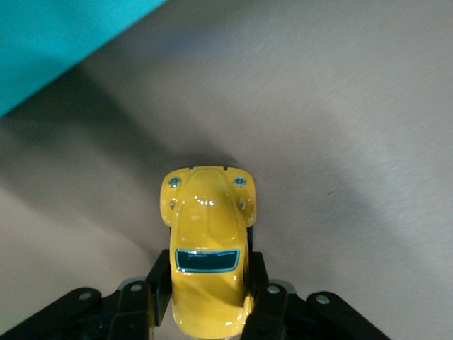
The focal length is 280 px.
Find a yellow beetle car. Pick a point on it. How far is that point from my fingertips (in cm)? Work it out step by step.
Where the fingertips would meet: at (211, 276), depth ≈ 16.4 cm
Yellow beetle car: at (208, 202), depth ≈ 13.1 cm
Ahead = object depth - fingertip depth = 13.1 - 16.4 = -3.3 cm
Right of the fingertips ≈ 0.1 cm
Down from the fingertips ≈ -4.8 cm
Straight-line distance = √(ahead² + right² + down²) = √((-3.3)² + 0.1² + (-4.8)²) = 5.8 cm
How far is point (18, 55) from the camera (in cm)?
13.2
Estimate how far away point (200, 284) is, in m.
0.13
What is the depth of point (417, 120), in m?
0.14
